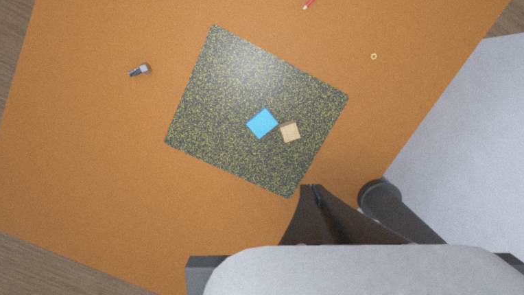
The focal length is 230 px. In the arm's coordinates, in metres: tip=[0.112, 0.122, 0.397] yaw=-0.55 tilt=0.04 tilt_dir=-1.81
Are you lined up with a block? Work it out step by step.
Block: pixel (262, 123)
Spot straight below the gripper: (278, 110)
Error right in the image ≈ -0.032 m
Error up in the image ≈ -0.020 m
Image right, in the arm's axes = (cos(yaw), sin(yaw)) = (cos(-0.55), sin(-0.55)) = (0.853, -0.523)
Image up, in the arm's axes = (-sin(yaw), cos(yaw)) = (0.523, 0.853)
Move = error right * image right + error up * image up = -0.032 * (0.853, -0.523) + (-0.020) * (0.523, 0.853) = (-0.038, 0.000) m
Target = tip + move = (0.112, 0.122) + (-0.038, 0.000) = (0.074, 0.122) m
Length of the move = sqrt((-0.038)^2 + 0.000^2) = 0.038 m
Lined up (within 0.02 m)? 0.038 >= 0.02, so no
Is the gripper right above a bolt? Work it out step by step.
Bolt: pixel (140, 70)
Spot straight below the gripper: (278, 110)
Error right in the image ≈ -0.255 m
Error up in the image ≈ 0.079 m
Image right, in the arm's axes = (cos(yaw), sin(yaw)) = (cos(-0.55), sin(-0.55)) = (0.853, -0.523)
Image up, in the arm's axes = (-sin(yaw), cos(yaw)) = (0.523, 0.853)
Move = error right * image right + error up * image up = -0.255 * (0.853, -0.523) + 0.079 * (0.523, 0.853) = (-0.176, 0.201) m
Target = tip + move = (0.112, 0.122) + (-0.176, 0.201) = (-0.064, 0.323) m
Length of the move = sqrt((-0.176)^2 + 0.201^2) = 0.267 m
Lined up (within 0.02 m)? 0.267 >= 0.02, so no
